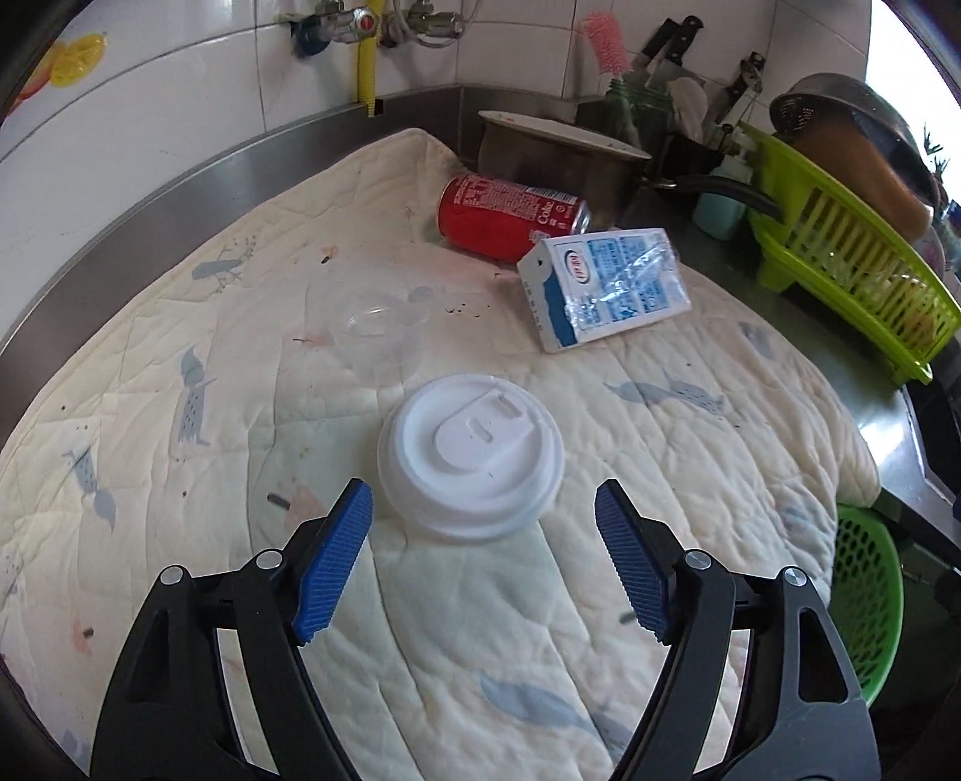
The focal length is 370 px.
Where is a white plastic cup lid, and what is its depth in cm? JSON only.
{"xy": [472, 457], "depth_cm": 16.5}
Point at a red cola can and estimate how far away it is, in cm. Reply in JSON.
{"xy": [511, 210], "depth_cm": 24.0}
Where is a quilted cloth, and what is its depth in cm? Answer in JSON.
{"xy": [179, 336], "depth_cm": 20.4}
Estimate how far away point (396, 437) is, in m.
0.17
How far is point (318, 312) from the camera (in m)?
0.24
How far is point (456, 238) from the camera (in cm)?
27.1
